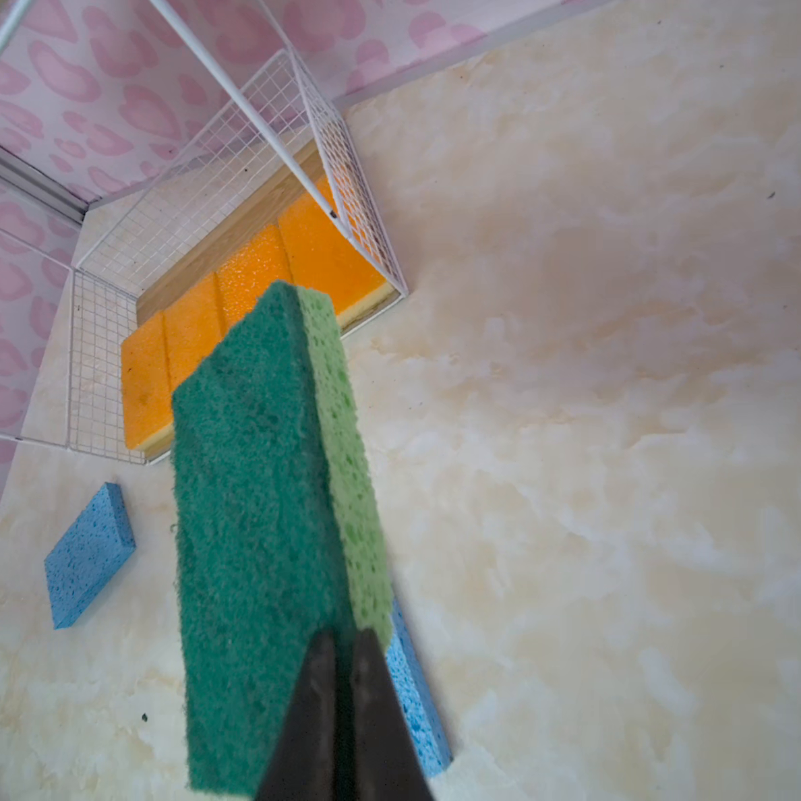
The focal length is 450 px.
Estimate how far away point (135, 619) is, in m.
0.409
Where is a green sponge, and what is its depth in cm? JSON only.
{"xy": [278, 577], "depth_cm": 10.5}
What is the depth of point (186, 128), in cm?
54.5
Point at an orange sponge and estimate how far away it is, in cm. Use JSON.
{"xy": [148, 394], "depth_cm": 42.7}
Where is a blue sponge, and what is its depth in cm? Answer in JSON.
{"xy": [94, 546], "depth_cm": 44.3}
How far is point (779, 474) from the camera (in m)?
0.201
